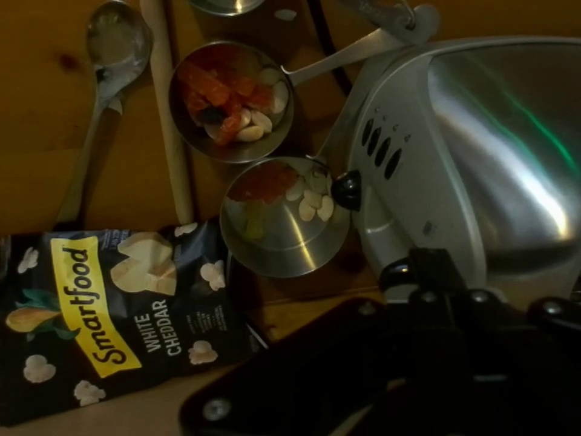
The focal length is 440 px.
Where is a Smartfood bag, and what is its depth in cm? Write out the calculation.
Location: (115, 318)
Edge pixels: (91, 231), (131, 391)
Apparent size = √((131 − 91)² + (391 − 231)²) = 165 px
Actual size ≈ 11.2 cm
Distance from the camera = focal length × actual size / apparent size = 440 × 11.2 / 165 = 29.9 cm
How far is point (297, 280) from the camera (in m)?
0.364
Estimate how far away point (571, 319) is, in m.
0.114
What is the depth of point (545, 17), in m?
0.288
